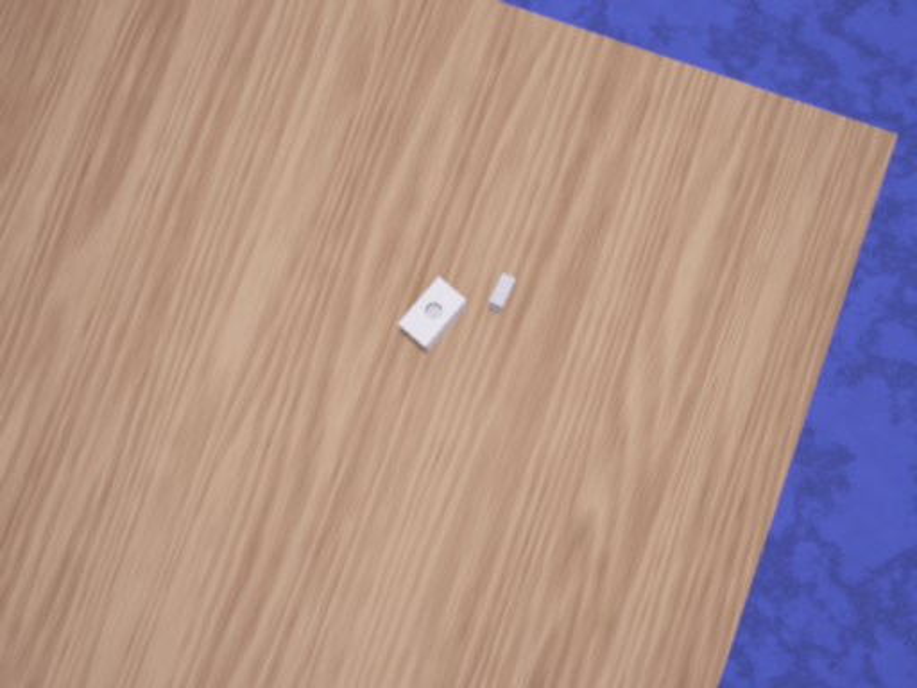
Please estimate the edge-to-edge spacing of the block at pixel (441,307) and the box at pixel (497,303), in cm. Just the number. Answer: 2.4
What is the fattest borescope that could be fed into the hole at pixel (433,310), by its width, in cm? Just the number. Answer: 1.8
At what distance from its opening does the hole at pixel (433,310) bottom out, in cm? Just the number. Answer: 2.7
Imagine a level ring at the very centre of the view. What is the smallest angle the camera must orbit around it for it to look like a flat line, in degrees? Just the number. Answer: 85
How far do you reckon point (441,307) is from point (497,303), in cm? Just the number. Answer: 5.9
